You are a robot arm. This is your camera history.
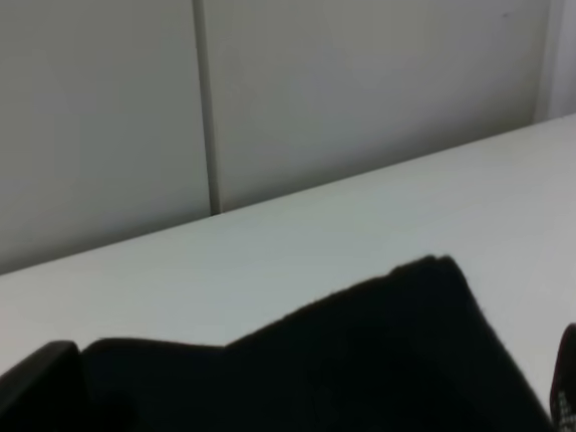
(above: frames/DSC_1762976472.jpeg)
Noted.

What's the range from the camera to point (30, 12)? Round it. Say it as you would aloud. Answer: forty-one centimetres
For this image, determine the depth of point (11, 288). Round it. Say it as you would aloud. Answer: forty-three centimetres
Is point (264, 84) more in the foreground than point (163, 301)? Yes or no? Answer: no
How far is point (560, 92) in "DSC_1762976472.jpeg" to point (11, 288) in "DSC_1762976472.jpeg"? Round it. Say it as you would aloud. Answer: seventy-nine centimetres
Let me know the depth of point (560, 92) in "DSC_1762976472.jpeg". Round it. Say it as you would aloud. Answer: ninety centimetres
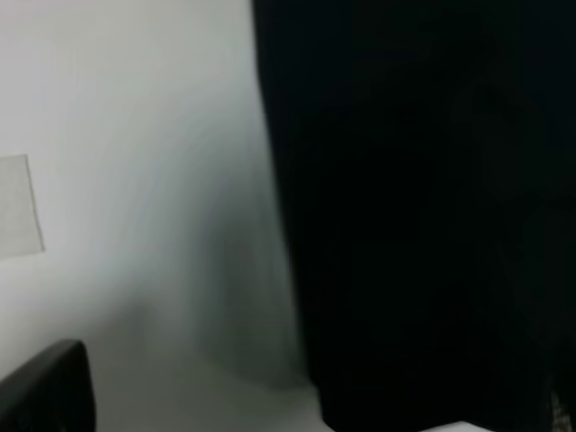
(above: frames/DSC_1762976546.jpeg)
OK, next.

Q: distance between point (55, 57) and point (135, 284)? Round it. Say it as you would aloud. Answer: seven centimetres
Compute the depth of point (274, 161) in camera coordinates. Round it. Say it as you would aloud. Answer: twenty-two centimetres
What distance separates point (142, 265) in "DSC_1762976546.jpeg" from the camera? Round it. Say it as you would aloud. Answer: twenty centimetres
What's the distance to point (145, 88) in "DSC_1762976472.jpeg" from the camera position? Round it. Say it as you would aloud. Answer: forty-nine centimetres
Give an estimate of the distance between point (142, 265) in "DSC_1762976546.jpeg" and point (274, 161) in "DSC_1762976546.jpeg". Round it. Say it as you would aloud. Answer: six centimetres
